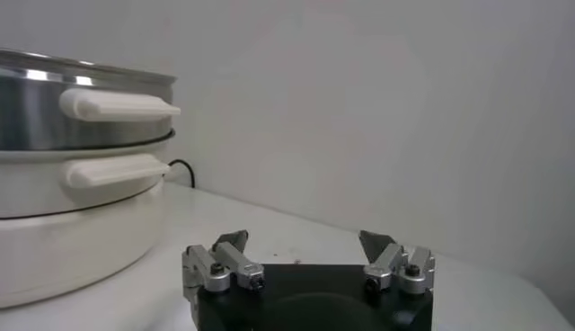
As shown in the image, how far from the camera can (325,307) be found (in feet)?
0.440

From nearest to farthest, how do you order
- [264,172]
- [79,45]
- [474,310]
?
[474,310]
[264,172]
[79,45]

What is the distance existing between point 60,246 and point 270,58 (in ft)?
1.358

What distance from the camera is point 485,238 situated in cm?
46.6

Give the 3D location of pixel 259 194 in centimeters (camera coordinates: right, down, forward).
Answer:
(-6.2, 5.1, 58.8)

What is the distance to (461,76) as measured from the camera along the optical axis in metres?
0.435

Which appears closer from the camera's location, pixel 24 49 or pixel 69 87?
pixel 69 87

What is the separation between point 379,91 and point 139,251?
41.0 cm

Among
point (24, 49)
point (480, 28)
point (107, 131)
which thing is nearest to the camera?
point (107, 131)

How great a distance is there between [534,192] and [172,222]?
54.7 centimetres

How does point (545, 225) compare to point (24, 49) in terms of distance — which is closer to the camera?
point (545, 225)

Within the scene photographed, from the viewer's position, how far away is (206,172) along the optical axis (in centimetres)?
62.2

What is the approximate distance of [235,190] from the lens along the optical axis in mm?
604

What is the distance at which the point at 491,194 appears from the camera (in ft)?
1.480

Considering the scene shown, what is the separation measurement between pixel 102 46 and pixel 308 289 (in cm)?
74.2

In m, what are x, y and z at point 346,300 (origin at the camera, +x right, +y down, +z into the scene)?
(0.026, 0.062, 0.139)

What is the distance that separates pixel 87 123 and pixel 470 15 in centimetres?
49.2

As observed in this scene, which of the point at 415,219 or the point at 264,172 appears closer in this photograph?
the point at 415,219

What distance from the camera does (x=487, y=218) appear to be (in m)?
0.460

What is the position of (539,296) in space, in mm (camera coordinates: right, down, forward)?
(348, 178, 414)

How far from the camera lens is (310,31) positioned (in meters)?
0.498

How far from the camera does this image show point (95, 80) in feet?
0.825

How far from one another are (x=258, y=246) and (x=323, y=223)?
158 millimetres
